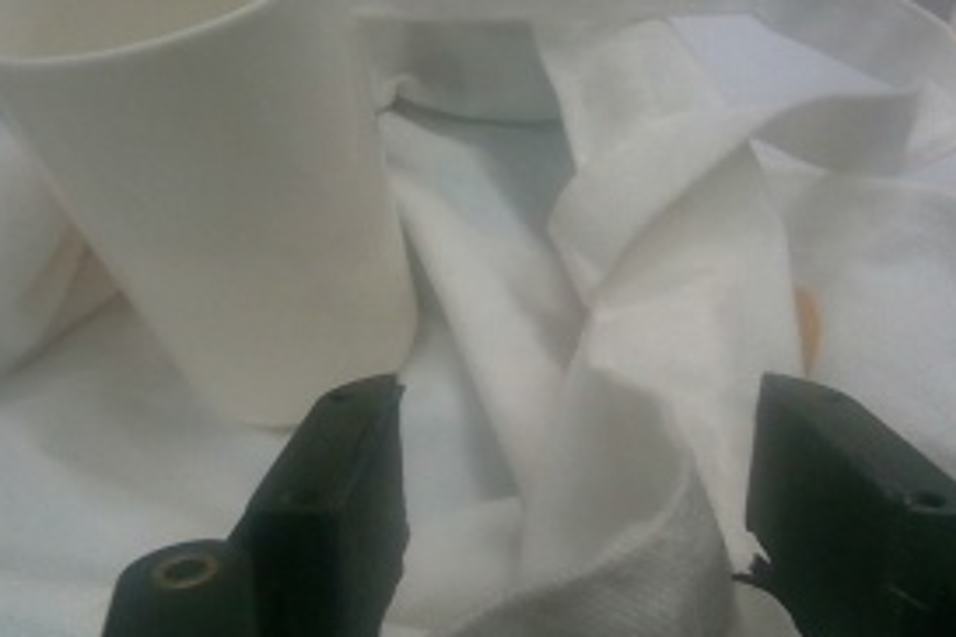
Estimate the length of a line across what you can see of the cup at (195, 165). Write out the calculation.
Real size ≈ 6.2 cm
Edge pixels: (91, 240), (356, 52)
Size in the image = sqrt((356 - 91)^2 + (240 - 52)^2) = 325 px
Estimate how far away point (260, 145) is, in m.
0.134
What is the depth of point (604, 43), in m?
0.201
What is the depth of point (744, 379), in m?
0.145
